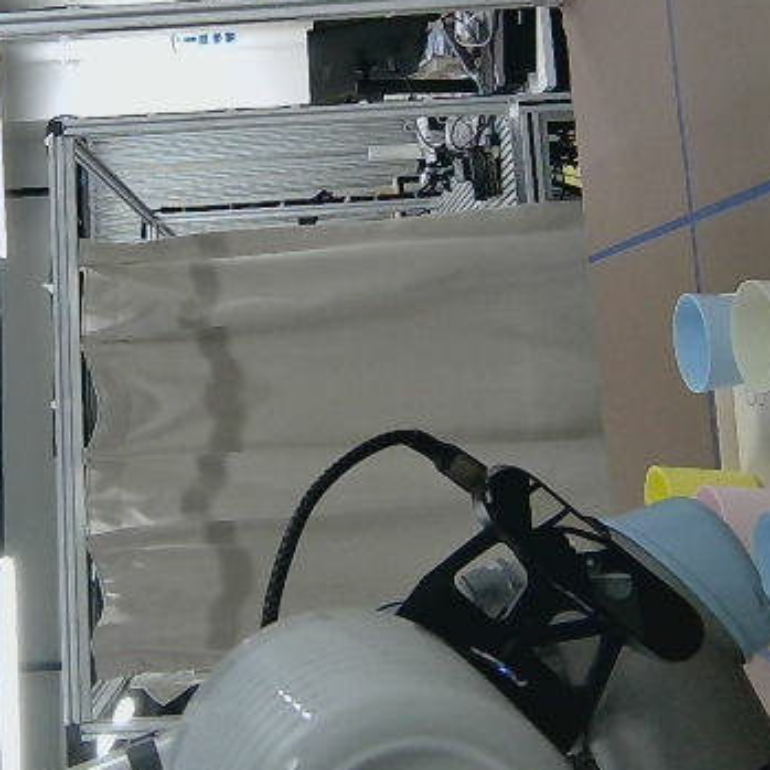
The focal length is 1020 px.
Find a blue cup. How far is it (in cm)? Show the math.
Pixel: (704, 360)
Edges: (701, 295), (709, 389)
Size in the image = √((709 - 701)² + (389 - 295)²) = 94 px
True size ≈ 7.1 cm
Distance from the camera = focal length × true size / size in the image = 1020 × 7.1 / 94 = 77.0 cm
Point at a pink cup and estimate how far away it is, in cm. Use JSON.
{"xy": [740, 508], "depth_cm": 73.7}
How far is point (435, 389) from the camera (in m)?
1.986
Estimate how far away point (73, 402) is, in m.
2.000
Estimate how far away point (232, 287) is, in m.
2.021
